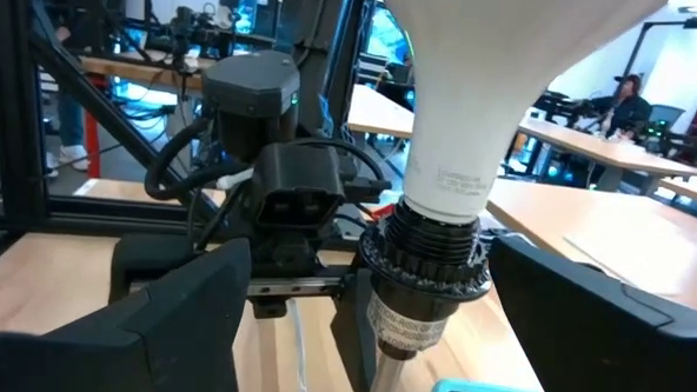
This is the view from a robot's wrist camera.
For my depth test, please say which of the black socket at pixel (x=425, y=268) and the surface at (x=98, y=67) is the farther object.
The surface at (x=98, y=67) sits farther back.
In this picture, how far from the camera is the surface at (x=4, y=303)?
Around 39.0 centimetres.
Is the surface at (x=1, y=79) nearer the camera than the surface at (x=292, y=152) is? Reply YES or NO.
NO
